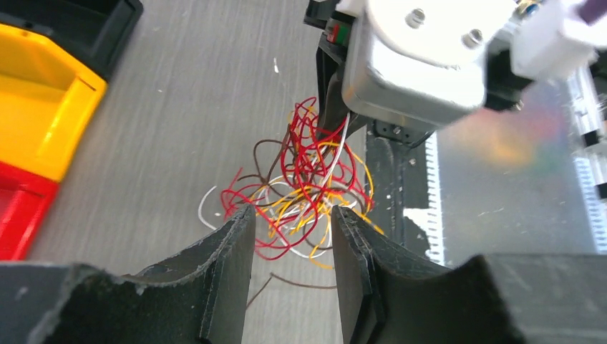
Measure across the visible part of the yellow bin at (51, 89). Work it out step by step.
True size ≈ 12.2 cm
Edge pixels: (13, 166), (57, 45)
Apparent size = √((57 − 13)² + (166 − 45)²) = 129 px
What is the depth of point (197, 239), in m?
0.349
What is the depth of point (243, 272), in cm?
11.2
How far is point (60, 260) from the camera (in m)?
0.302
